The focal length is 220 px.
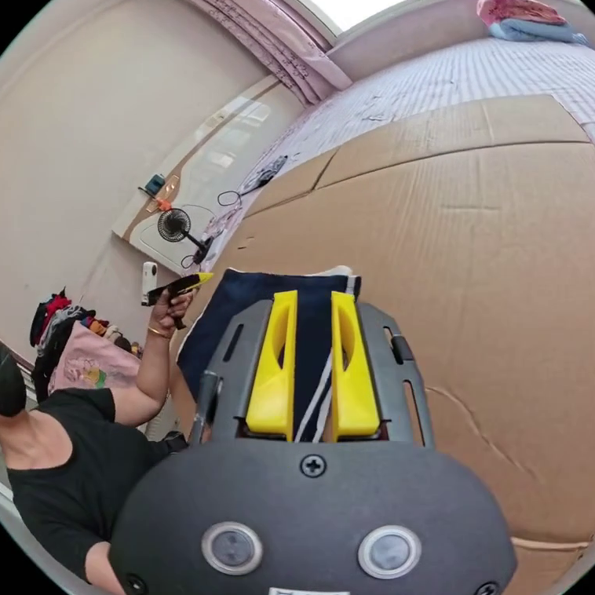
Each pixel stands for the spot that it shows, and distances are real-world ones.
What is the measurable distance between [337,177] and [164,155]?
2.88 m

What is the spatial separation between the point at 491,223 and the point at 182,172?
10.421 ft

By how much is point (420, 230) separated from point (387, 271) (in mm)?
132

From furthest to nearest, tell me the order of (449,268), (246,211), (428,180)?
(246,211)
(428,180)
(449,268)

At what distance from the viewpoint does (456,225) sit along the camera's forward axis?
1.276 ft

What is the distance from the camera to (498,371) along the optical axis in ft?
0.76

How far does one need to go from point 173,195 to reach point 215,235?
0.99 meters

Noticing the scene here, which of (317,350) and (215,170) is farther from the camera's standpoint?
(215,170)

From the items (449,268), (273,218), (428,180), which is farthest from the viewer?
(273,218)

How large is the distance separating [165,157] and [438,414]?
3617 mm

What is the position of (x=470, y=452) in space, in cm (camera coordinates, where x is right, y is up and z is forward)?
(24.3, -22.4, 20.8)

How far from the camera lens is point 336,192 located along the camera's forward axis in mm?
836

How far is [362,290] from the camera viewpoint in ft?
1.66

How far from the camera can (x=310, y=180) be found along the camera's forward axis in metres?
1.12

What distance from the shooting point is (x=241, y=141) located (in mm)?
2801

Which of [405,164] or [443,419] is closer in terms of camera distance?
[443,419]

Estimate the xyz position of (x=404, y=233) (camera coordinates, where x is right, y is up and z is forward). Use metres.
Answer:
(0.260, 0.157, 0.489)

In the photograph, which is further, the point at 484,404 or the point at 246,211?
the point at 246,211

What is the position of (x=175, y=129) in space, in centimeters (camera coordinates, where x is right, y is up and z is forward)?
(-183.9, 243.6, 242.2)

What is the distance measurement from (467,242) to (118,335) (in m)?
3.07

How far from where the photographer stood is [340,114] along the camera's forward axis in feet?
5.88

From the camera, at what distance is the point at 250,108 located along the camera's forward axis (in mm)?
2849

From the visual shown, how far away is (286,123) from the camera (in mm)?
3163
